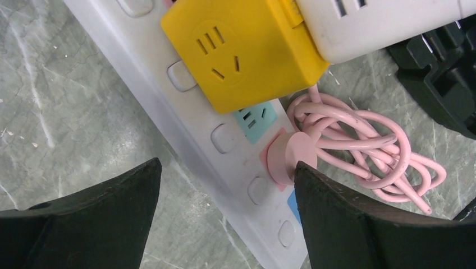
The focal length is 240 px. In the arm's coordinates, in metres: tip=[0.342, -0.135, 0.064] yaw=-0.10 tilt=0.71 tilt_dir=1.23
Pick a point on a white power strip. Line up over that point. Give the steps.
White power strip: pixel (204, 134)
Where the gripper would land: (227, 164)
Error right in the image ≈ -0.014 m
Error up in the image ≈ 0.021 m
Image right, in the arm's axes = (cos(yaw), sin(yaw)) = (cos(-0.10), sin(-0.10)) = (0.995, -0.100)
Image up, in the arm's axes = (-sin(yaw), cos(yaw)) = (0.100, 0.995)
Move = error right · image right + error up · image up = -0.014 · (0.995, -0.100) + 0.021 · (0.100, 0.995) = (-0.012, 0.022) m
New position = tip + move = (0.342, -0.135) + (-0.012, 0.022) = (0.330, -0.113) m
Length of the move = √((-0.012)² + 0.022²) = 0.025 m
Lined up before the move (within 0.02 m)? 0.025 ≥ 0.02, so no
